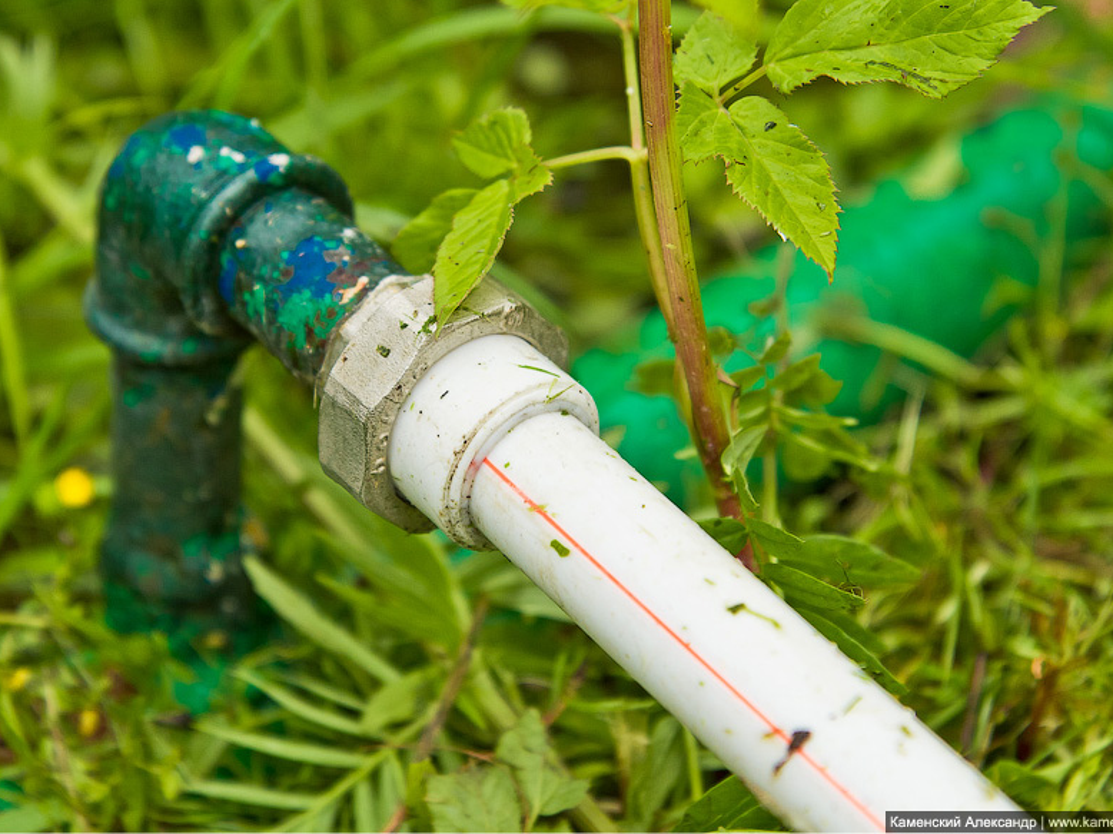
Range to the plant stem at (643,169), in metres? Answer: The plant stem at (643,169) lies at roughly 0.313 metres from the camera.
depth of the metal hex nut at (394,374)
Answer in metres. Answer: The z-distance from the camera to the metal hex nut at (394,374) is 0.301 metres.
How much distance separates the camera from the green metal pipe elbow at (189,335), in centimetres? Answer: The distance between the lens and the green metal pipe elbow at (189,335) is 36.0 centimetres.
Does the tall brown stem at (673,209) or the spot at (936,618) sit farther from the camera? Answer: Depth comparison of the tall brown stem at (673,209) and the spot at (936,618): the farther is the spot at (936,618).
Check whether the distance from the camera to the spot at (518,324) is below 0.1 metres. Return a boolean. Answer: false
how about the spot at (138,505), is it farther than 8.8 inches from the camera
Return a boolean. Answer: true
